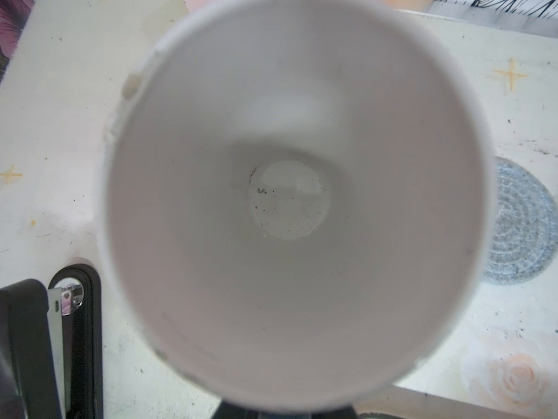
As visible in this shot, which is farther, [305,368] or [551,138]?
[551,138]

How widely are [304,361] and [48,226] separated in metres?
0.277

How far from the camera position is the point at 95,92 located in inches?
9.71

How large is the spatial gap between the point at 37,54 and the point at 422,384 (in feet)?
1.584

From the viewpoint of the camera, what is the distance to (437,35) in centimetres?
24.4

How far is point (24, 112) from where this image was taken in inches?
9.66

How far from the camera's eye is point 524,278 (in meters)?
0.199

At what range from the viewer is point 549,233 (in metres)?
0.204

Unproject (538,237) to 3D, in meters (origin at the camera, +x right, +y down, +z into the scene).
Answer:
(0.232, 0.023, 0.204)

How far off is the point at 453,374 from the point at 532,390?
64mm

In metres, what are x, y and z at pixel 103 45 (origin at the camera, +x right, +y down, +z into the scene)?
(-0.191, -0.167, 0.255)

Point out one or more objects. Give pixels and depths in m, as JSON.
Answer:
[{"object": "grey-blue coaster", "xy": [523, 224], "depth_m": 0.206}]

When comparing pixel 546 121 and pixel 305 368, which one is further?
pixel 546 121

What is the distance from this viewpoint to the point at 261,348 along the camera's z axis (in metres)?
0.066

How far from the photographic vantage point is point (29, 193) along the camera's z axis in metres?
0.232

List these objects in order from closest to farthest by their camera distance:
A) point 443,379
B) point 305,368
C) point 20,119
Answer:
1. point 305,368
2. point 443,379
3. point 20,119

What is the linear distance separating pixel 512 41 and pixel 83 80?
46.0 centimetres

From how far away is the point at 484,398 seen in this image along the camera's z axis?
0.631 ft
